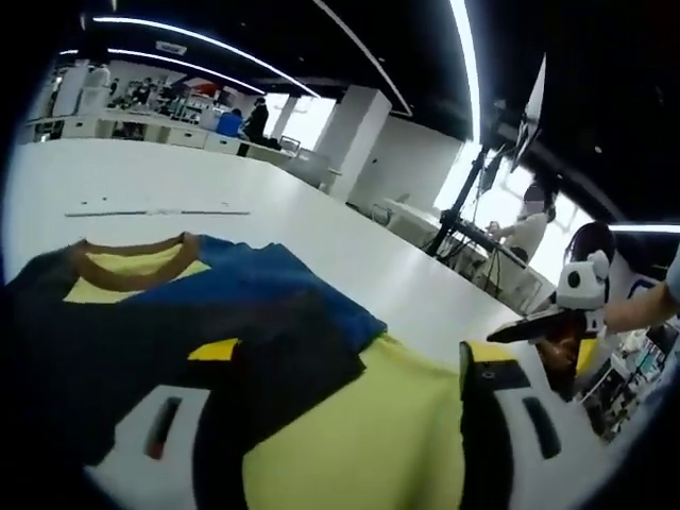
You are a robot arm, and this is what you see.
1. distance camera point <407, 133>
442 cm
2. What is the depth value of point <430, 117>?
393 cm
3. In this image, which is closer: point <181, 258> or point <428, 119>?
point <181, 258>
4. Please report the distance between the lens and point <525, 180>.
340 cm
5. Check: point <267, 149> nearer than 100 cm to camera? (yes/no)
no
